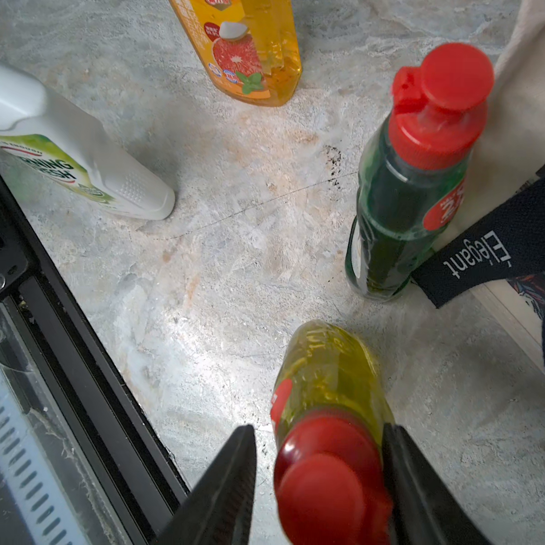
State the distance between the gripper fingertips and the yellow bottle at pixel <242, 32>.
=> 277 mm
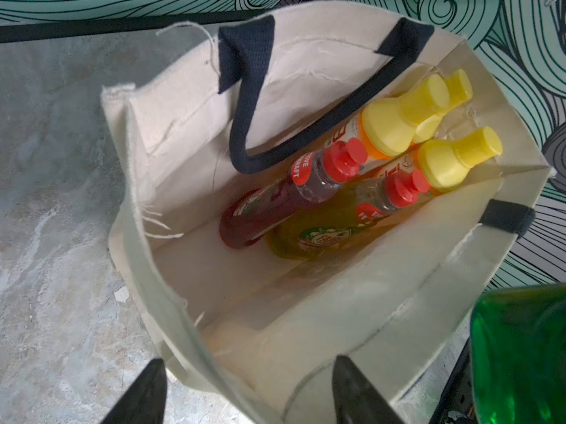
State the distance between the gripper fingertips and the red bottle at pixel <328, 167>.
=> 166 mm
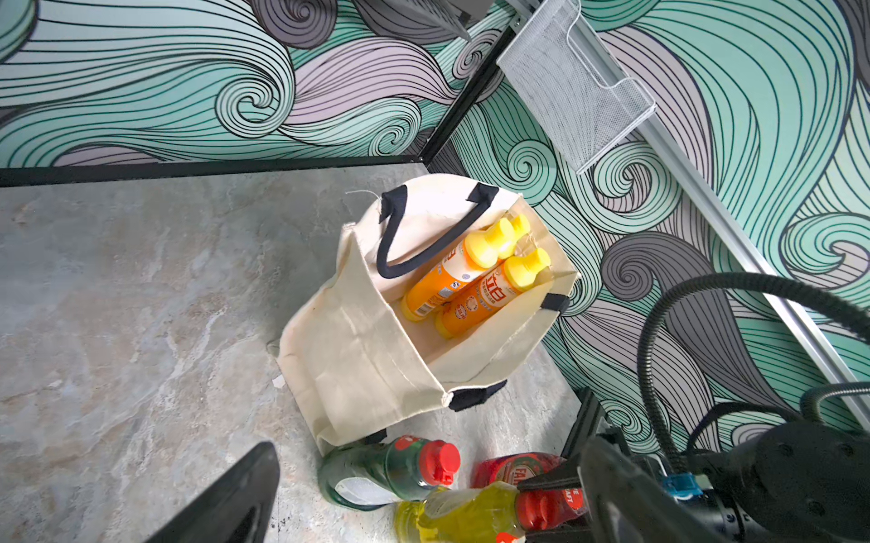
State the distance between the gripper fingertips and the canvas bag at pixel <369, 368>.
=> 172 mm
